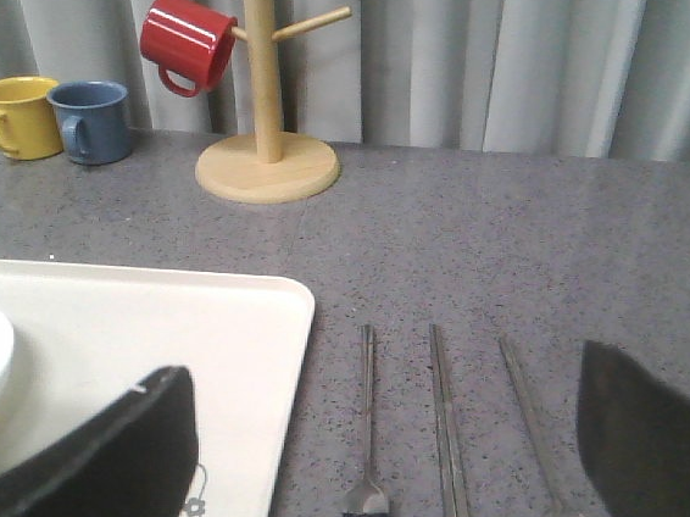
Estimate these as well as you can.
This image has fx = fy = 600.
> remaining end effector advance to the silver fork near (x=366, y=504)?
15.4 centimetres
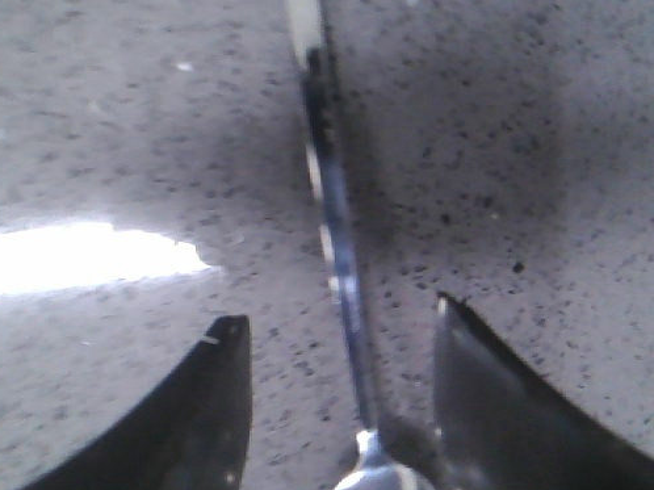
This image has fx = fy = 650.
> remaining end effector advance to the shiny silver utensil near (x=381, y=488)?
5.7 centimetres
